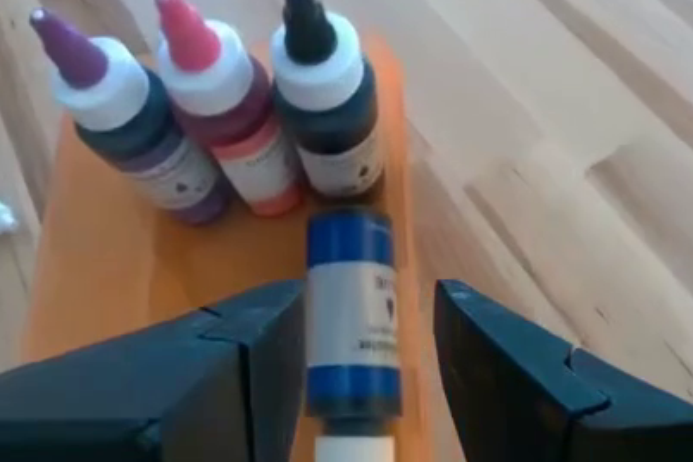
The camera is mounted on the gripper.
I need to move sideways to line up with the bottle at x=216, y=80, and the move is 4.3 cm left.
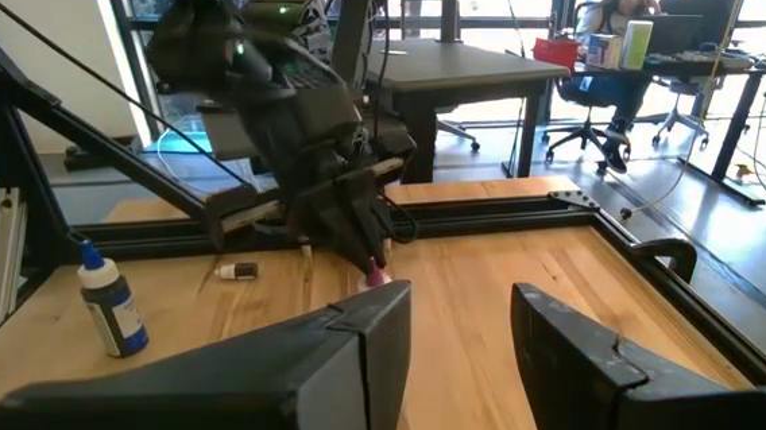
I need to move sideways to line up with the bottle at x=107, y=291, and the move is 29.6 cm left.
